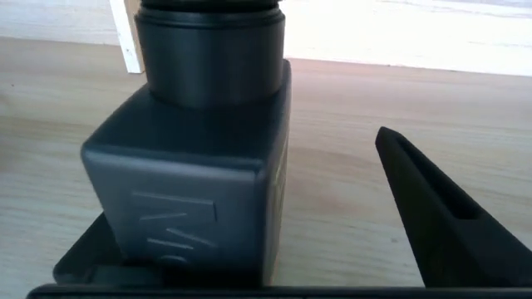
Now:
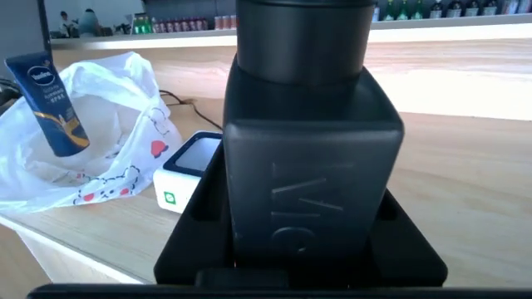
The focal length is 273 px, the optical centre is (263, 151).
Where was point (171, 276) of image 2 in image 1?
on the gripper
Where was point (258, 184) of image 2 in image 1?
on the gripper
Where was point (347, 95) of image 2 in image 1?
on the gripper
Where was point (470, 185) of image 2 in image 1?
hidden
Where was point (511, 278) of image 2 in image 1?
out of view
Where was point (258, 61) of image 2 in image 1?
on the gripper
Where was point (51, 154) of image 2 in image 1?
out of view
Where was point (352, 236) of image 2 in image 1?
on the gripper
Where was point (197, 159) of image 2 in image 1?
out of view
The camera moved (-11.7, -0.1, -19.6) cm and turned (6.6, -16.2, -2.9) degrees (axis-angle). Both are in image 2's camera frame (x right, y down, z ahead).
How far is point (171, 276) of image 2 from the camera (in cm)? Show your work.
Same point in image 1: it moves with the camera, so can't triangulate
Depth by eye ≈ 6.7 cm
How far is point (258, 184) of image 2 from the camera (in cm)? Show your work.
Same point in image 1: it moves with the camera, so can't triangulate
Depth by eye ≈ 6.1 cm
